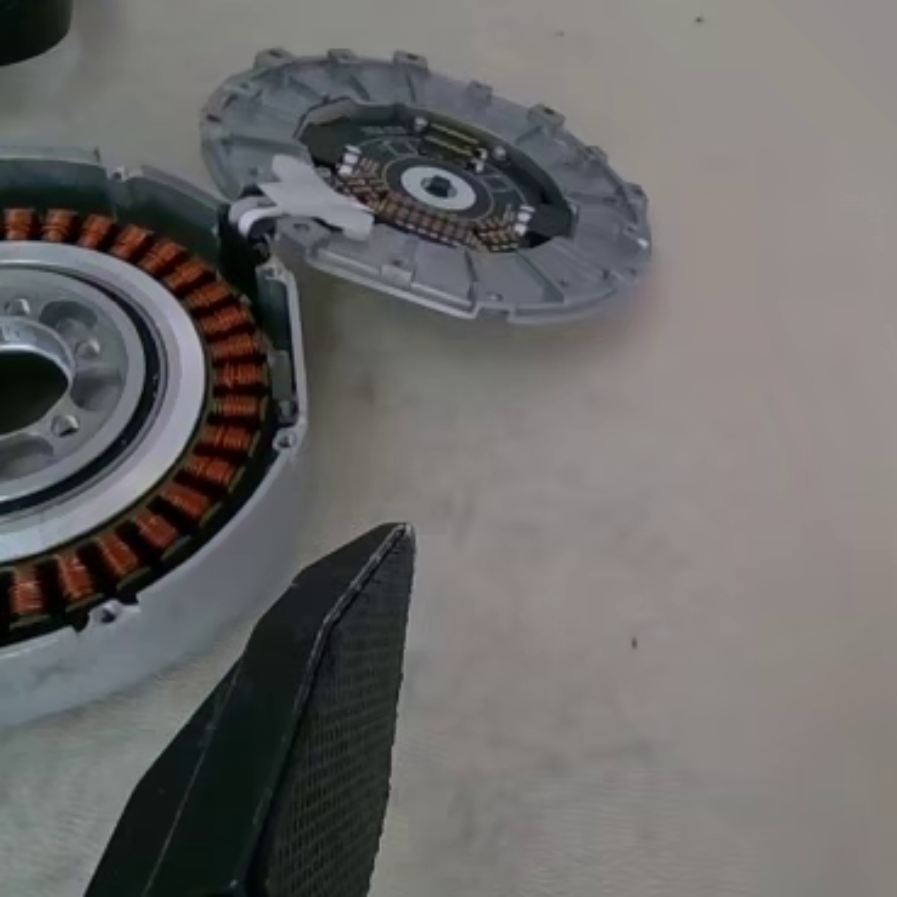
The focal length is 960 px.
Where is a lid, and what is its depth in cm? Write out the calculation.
Position in the image: (448, 198)
Edges: (209, 103), (644, 266)
Size in pixels = sqrt((644 - 209)**2 + (266 - 103)**2) = 465 px
True size ~ 9.0 cm
Distance = focal length * true size / size in pixels = 960 * 9.0 / 465 = 18.6 cm
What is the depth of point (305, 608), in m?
0.083
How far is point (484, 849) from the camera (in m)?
0.142
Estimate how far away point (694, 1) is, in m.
0.292
